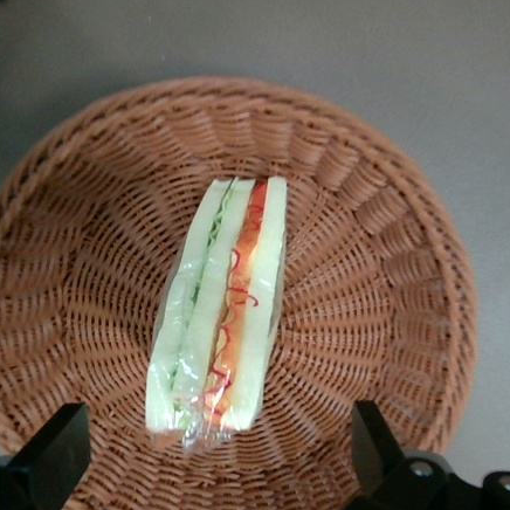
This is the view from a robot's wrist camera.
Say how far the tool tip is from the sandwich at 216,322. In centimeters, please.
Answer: 5.2 cm
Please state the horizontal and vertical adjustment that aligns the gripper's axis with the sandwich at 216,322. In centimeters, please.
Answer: 1.6 cm left, 2.5 cm up
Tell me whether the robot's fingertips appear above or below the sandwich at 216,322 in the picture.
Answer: below
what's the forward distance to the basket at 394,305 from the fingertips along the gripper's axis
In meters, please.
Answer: 0.135 m
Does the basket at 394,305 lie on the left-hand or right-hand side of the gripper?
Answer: right
